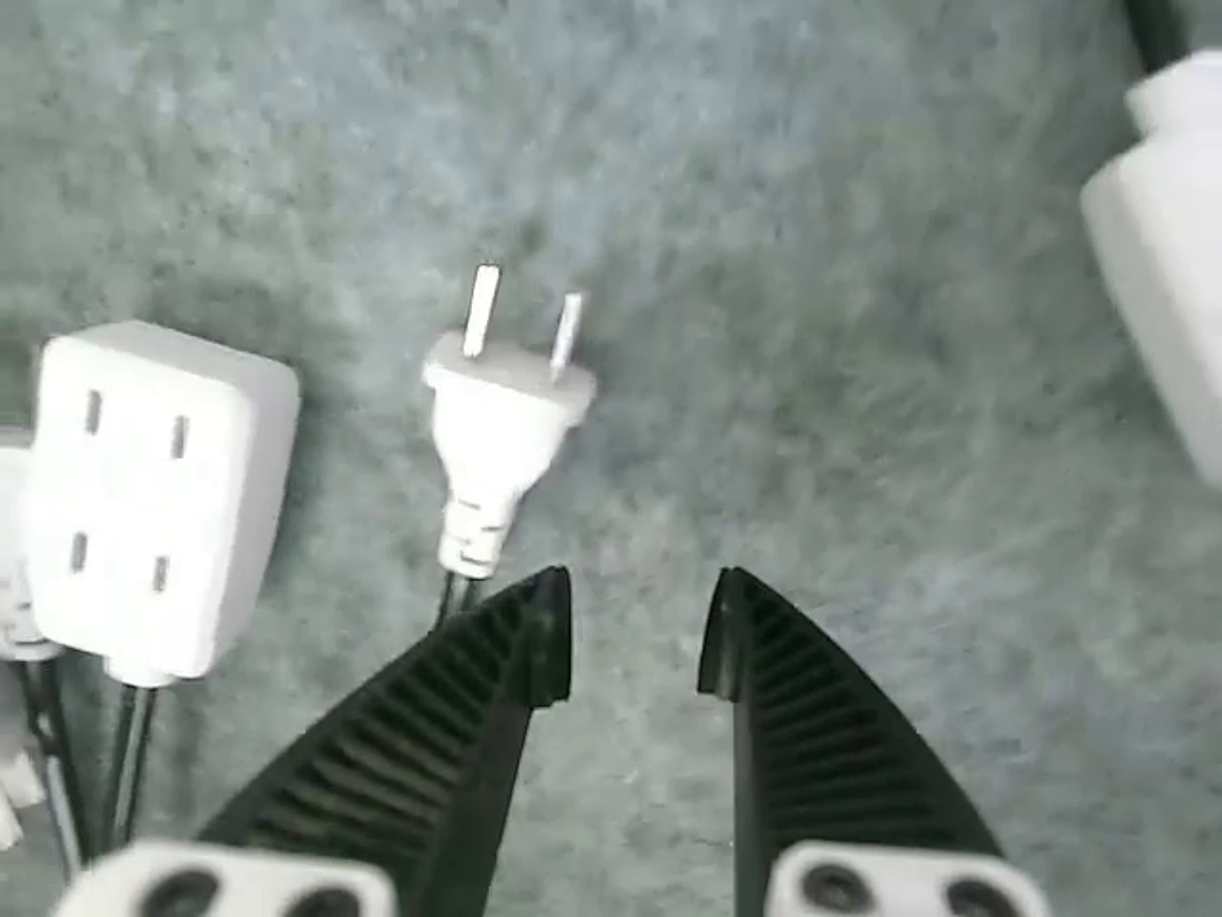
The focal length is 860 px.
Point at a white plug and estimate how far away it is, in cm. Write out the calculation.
Location: (506, 405)
Edge pixels: (424, 381), (555, 456)
Apparent span = sqrt((555 - 424)**2 + (456 - 381)**2) = 151 px
Real span ~ 2.4 cm
Depth = focal length * real span / apparent span = 860 * 2.4 / 151 = 13.7 cm
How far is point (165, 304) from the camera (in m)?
0.15
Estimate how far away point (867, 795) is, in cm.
8.6
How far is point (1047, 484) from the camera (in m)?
0.15
